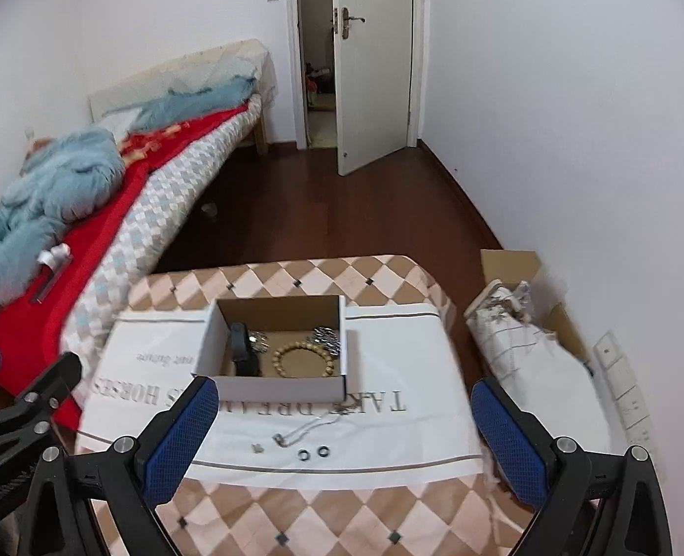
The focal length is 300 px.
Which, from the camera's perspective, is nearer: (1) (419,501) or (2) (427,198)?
(1) (419,501)

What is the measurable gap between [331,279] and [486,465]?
1.230ft

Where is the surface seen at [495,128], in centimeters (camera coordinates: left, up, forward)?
(-66.4, 65.8, 108.6)

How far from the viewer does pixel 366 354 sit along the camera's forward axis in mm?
410

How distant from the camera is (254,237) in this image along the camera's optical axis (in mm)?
1387

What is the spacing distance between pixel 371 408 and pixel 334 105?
3.922m

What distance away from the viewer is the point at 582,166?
2.057 feet

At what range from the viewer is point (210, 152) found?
3.551 ft

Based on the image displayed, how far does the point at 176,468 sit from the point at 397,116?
229.6 centimetres

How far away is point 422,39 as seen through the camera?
1622 millimetres

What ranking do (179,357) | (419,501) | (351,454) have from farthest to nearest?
(179,357), (351,454), (419,501)

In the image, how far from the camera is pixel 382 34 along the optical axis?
1.419 meters

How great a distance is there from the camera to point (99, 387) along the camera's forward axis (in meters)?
0.352

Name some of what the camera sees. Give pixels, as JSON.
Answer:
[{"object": "bead bracelet", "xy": [297, 359]}]

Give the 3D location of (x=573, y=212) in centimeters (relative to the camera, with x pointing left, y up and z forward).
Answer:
(-68.8, 20.5, 69.8)

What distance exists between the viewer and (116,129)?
60.43 inches

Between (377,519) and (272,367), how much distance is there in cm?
23.9

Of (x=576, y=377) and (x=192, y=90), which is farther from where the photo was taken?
(x=192, y=90)
